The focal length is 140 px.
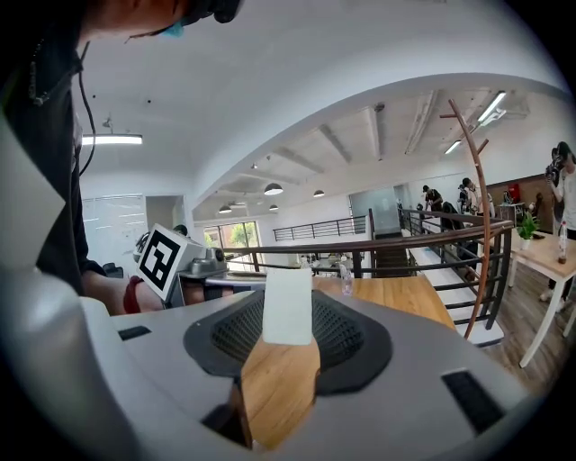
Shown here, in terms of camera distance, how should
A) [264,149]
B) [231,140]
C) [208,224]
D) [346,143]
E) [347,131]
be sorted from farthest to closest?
[208,224] → [346,143] → [347,131] → [231,140] → [264,149]

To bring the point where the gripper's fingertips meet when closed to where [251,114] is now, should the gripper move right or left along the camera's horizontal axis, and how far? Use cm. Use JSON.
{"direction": "left", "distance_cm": 48.1}

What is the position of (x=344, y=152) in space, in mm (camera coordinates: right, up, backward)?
(2006, 2710, -4489)

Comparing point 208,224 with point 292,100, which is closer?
point 292,100

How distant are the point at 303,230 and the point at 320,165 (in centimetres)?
314.9

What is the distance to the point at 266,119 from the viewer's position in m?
1.25

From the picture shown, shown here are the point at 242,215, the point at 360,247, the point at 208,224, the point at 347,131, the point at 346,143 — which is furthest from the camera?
the point at 242,215

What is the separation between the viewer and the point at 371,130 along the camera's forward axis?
9.947 feet

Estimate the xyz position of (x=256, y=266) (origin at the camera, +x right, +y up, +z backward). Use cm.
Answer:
(-42.1, -51.4, -166.8)

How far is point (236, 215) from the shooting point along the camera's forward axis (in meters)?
5.80

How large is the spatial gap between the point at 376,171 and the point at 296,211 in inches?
162.82

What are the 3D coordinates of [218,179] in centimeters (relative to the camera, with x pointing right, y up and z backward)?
(-110.6, 71.2, -189.7)

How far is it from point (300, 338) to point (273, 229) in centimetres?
771.8

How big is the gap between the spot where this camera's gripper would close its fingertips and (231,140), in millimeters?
2165

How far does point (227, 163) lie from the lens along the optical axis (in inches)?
68.00

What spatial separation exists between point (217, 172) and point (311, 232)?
520.9 centimetres

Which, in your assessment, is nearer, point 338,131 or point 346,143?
point 338,131

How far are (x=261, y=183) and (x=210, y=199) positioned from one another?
221.6 cm

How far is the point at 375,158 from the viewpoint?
15.409 ft

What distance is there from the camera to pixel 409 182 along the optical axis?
4221 mm

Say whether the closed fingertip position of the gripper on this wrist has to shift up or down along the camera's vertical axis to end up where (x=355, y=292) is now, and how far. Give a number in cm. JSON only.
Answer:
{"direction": "down", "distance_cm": 33.7}

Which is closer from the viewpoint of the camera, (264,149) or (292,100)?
(292,100)

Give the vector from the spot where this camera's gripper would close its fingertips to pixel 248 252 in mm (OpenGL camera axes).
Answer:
(-517, -288, -1568)

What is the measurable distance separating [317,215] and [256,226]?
3124 mm

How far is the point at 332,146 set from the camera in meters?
3.88

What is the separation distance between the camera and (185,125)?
1919mm

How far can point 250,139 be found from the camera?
141.0cm
